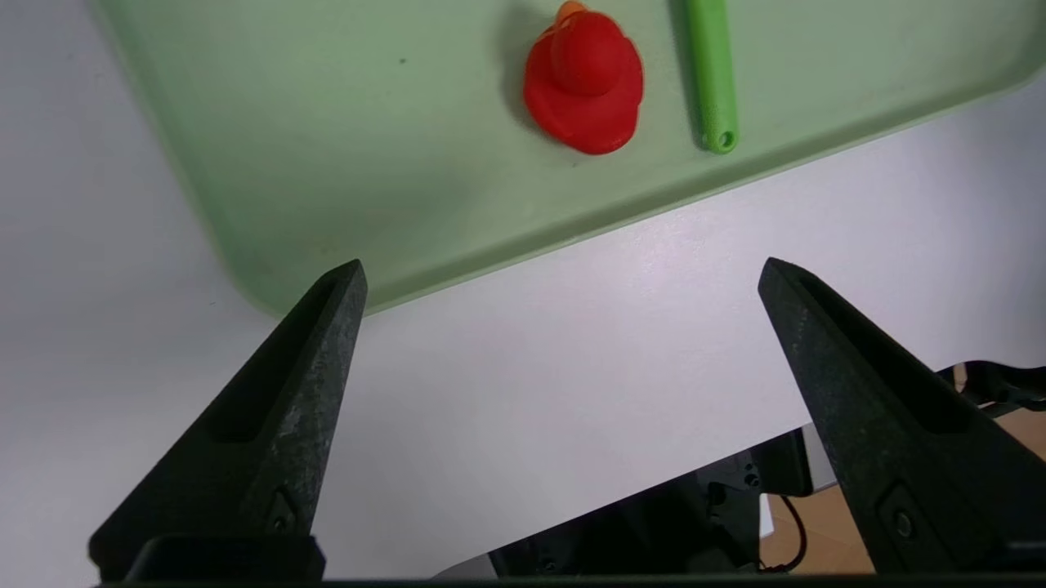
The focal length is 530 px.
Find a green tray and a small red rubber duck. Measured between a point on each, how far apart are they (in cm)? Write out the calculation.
Green tray: pixel (354, 141), depth: about 20.6 cm
Small red rubber duck: pixel (583, 80), depth: about 18.1 cm
Offset in the image plane: about 8.8 cm
Depth offset = 20.6 - 18.1 = 2.5 cm
Distance = sqrt(offset in the image plane^2 + depth offset^2) = sqrt(8.8^2 + 2.5^2) = 9.1 cm
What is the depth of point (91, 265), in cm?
20.0
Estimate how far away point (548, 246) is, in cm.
22.3
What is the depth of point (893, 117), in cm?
24.5
